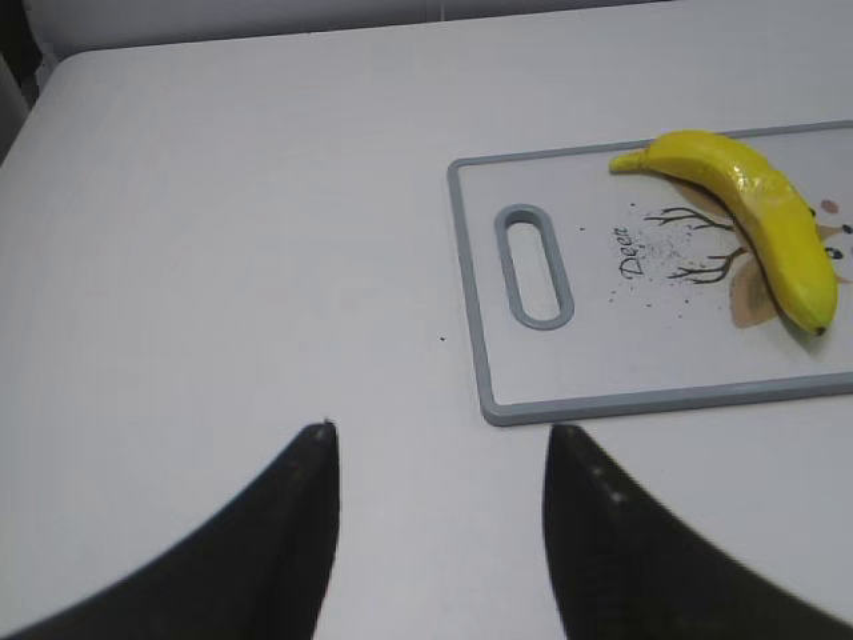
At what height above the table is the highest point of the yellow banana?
About 38 millimetres
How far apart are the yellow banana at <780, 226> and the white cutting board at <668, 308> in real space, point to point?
About 86 millimetres
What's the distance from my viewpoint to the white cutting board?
About 405 millimetres
